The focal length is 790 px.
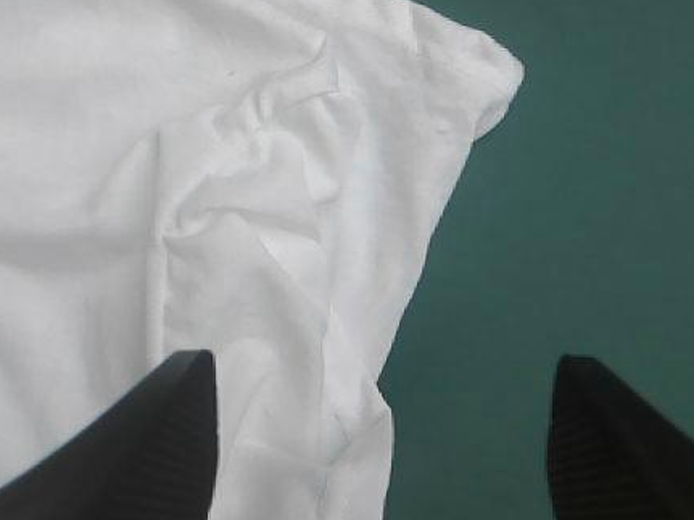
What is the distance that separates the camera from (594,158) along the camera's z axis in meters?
0.31

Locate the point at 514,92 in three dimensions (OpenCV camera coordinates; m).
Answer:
(0.066, -0.065, 0.305)

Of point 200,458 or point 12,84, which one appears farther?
point 12,84

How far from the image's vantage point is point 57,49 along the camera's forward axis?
0.29 m

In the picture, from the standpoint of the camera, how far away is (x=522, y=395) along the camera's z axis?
30.7cm

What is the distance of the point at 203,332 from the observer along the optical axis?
26.9 centimetres

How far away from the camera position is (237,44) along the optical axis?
0.29 meters

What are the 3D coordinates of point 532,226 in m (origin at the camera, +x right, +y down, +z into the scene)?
(0.073, -0.013, 0.311)

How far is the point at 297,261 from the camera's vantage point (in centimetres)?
28.4

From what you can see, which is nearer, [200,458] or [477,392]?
[200,458]

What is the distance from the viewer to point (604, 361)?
0.31 m

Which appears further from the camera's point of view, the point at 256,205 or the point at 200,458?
the point at 256,205

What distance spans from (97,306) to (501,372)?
15.1 centimetres

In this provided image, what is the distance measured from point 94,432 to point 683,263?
0.894ft

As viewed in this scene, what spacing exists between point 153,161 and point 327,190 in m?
0.06

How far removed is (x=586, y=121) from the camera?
0.31m

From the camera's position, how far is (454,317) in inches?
12.11

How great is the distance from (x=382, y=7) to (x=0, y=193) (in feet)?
0.51

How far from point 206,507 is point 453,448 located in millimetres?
198

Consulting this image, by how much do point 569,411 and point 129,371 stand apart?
20.4 cm

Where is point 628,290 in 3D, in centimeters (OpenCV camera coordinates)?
(11.1, 1.2, 31.1)
